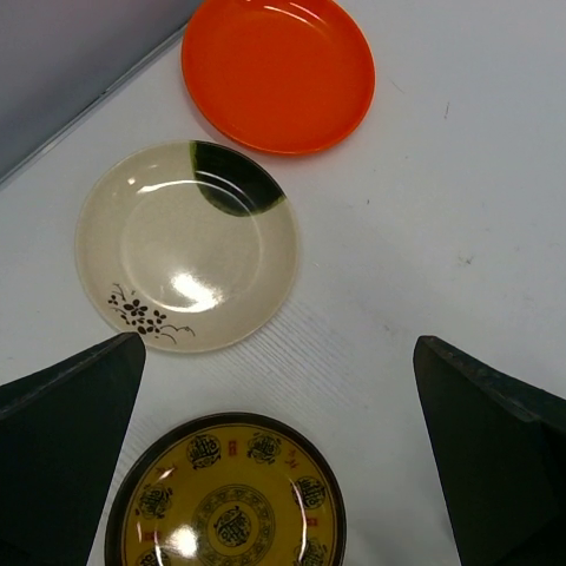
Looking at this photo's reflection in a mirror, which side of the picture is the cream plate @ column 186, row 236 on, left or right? Right.
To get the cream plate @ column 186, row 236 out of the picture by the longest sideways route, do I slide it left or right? Right.
